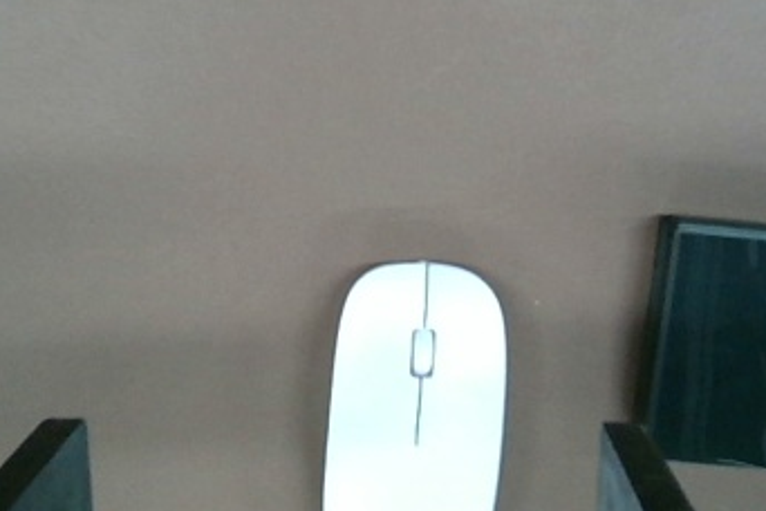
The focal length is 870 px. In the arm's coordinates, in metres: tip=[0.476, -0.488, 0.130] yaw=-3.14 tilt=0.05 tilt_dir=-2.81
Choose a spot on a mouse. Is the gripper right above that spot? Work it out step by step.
Mouse: pixel (419, 359)
Where the gripper would land: (350, 313)
Gap right in the image ≈ 0.022 m
Gap up in the image ≈ -0.015 m
Image right, in the arm's axes = (cos(yaw), sin(yaw)) = (cos(-3.14), sin(-3.14)) = (-1.000, -0.002)
Image up, in the arm's axes = (-sin(yaw), cos(yaw)) = (0.002, -1.000)
Move = gap right × image right + gap up × image up = 0.022 × (-1.000, -0.002) + (-0.015) × (0.002, -1.000) = (-0.022, 0.015) m
Goal = tip + move = (0.476, -0.488) + (-0.022, 0.015) = (0.454, -0.473) m
Distance to move = √((-0.022)² + 0.015²) = 0.027 m
Lined up (within 0.02 m)? 0.027 ≥ 0.02, so no
